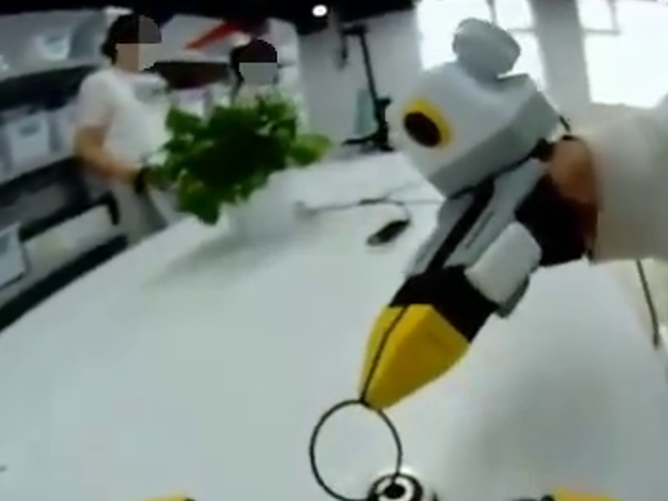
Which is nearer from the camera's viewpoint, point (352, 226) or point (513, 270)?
point (513, 270)

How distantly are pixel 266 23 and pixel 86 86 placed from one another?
337.6cm

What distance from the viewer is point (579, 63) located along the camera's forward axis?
12.199 feet

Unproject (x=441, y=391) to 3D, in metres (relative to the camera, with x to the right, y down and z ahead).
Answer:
(0.080, 0.105, 0.281)

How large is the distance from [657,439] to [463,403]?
0.476 feet

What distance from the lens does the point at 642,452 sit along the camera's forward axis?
0.171 metres

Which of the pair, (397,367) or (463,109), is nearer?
(397,367)

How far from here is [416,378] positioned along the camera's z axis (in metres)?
0.157

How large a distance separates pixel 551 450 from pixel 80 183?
2.832 m

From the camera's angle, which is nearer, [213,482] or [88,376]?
[213,482]

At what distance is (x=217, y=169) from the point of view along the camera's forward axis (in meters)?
0.722

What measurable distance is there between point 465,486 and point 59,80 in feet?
8.774

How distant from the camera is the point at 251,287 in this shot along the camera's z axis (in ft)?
1.890

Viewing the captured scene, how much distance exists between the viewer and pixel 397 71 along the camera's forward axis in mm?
4532

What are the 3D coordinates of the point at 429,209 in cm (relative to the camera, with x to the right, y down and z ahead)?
(18.7, -8.3, 77.8)

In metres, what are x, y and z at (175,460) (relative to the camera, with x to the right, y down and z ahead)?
(-0.127, 0.156, 0.264)

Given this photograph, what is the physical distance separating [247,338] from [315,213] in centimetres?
54.0

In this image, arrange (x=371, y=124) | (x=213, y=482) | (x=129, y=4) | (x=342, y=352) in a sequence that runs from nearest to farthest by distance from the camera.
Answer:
(x=213, y=482) < (x=342, y=352) < (x=371, y=124) < (x=129, y=4)

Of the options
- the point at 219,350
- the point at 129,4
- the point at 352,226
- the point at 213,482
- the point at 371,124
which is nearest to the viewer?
the point at 213,482

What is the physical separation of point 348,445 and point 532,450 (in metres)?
0.124

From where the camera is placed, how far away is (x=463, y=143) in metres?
0.187

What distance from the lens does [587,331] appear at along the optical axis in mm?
304

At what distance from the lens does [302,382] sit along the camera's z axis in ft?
1.086
